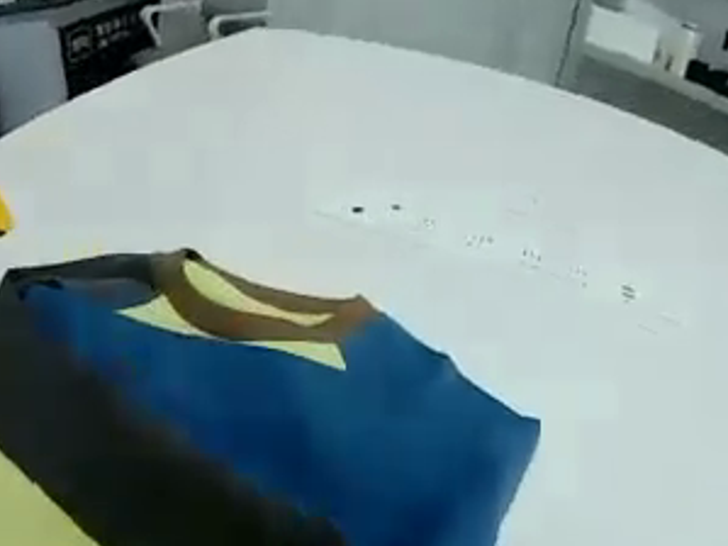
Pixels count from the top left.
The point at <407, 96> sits 67.1 centimeters from the camera.
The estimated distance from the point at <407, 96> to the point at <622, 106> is 177.2 centimeters.
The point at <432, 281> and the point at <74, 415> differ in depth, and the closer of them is the point at <74, 415>.
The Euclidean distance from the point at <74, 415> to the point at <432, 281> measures 24.3 centimeters.
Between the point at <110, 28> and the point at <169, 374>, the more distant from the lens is the point at <110, 28>.
